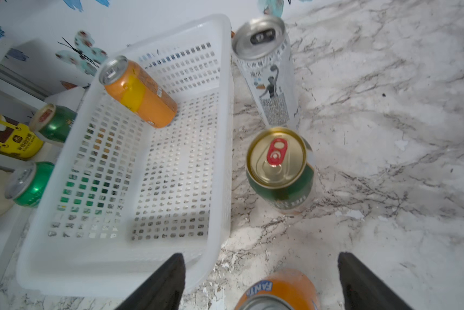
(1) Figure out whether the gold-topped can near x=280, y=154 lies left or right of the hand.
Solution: Right, that's it.
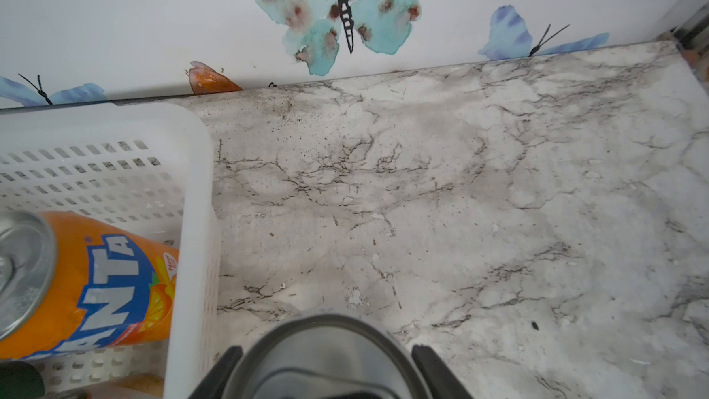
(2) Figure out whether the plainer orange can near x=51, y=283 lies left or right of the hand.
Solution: Left, that's it.
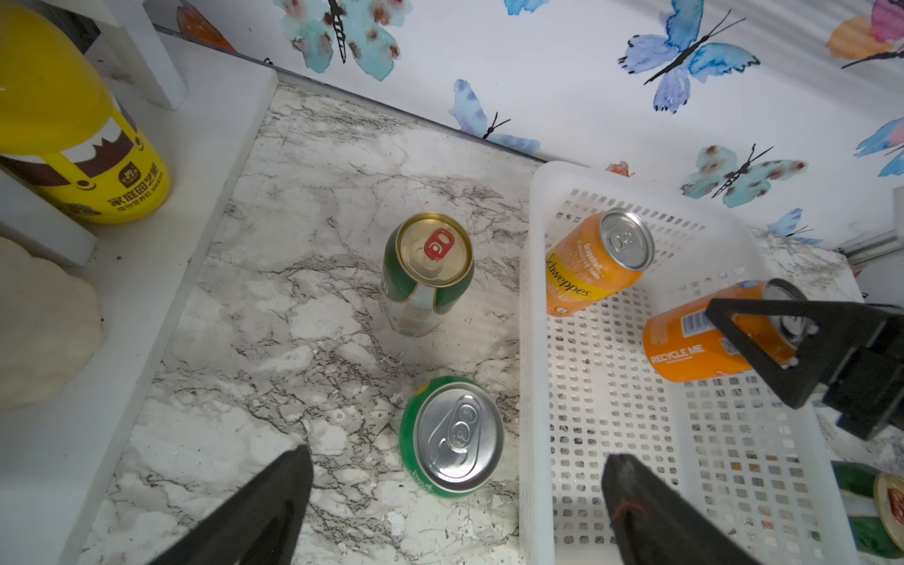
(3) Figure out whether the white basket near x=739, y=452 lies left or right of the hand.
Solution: Right, that's it.
